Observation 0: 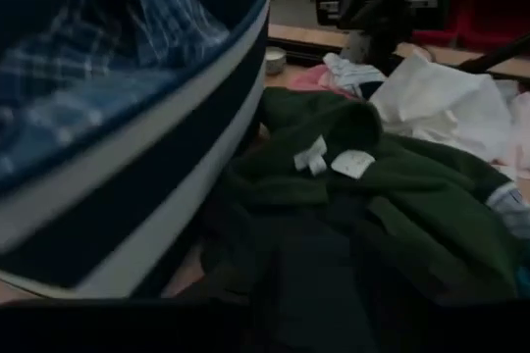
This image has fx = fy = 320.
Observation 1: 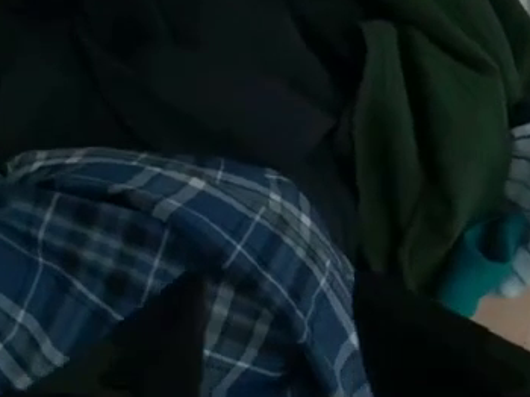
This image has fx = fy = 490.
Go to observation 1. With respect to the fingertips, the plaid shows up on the left side of the frame.
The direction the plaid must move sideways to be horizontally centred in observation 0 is left.
